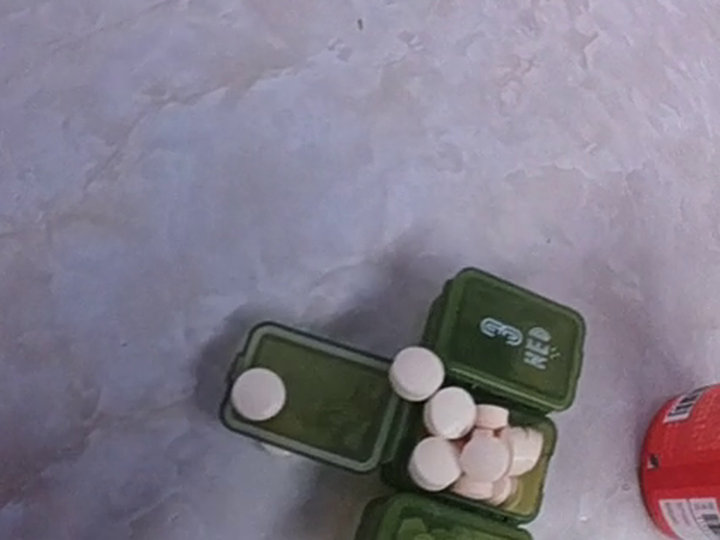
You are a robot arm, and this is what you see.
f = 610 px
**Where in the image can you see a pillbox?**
x=436, y=426

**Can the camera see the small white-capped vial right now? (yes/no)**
no

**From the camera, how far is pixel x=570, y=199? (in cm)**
20.4 cm

